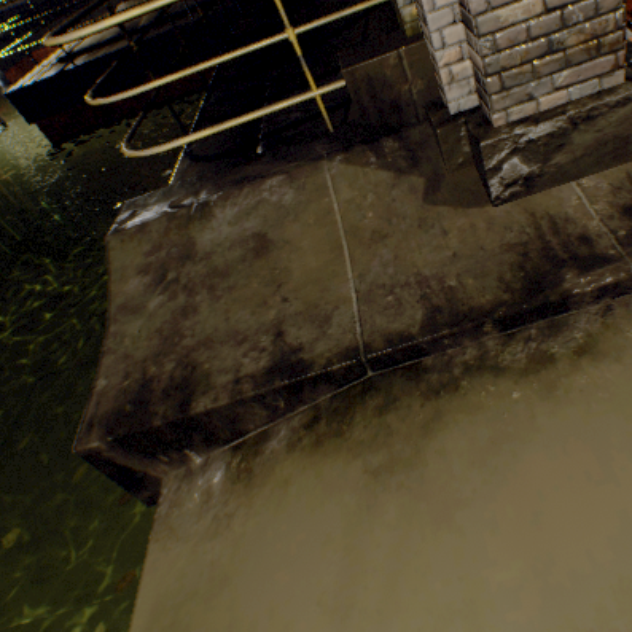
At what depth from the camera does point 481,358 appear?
221cm

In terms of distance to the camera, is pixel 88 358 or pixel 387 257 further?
pixel 88 358

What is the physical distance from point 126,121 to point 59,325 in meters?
5.69

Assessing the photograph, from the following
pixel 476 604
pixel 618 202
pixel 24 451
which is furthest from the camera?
pixel 24 451

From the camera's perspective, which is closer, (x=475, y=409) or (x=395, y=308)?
(x=475, y=409)

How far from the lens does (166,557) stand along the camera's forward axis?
8.47ft

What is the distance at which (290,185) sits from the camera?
3028 millimetres

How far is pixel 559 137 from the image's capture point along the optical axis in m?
2.25

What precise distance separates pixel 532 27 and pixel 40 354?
1352 centimetres

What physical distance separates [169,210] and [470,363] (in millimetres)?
2105

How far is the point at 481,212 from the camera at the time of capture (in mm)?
2549

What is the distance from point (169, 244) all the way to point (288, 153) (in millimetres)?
922

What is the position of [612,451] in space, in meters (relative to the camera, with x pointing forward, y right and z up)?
(1.74, 1.05, -0.47)

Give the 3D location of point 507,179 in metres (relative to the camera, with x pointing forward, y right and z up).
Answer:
(2.41, 0.97, 0.70)

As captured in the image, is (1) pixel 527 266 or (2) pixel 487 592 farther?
(1) pixel 527 266

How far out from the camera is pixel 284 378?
245 centimetres

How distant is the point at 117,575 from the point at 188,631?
7062 mm

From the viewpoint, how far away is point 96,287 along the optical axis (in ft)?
47.2

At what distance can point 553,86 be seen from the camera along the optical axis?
2.18m

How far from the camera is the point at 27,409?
39.8ft

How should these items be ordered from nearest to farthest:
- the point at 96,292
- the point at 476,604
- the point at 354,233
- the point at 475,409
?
the point at 476,604
the point at 475,409
the point at 354,233
the point at 96,292

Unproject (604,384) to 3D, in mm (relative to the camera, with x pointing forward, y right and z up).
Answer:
(1900, 1128, -264)

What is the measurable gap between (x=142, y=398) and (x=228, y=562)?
2.90 feet
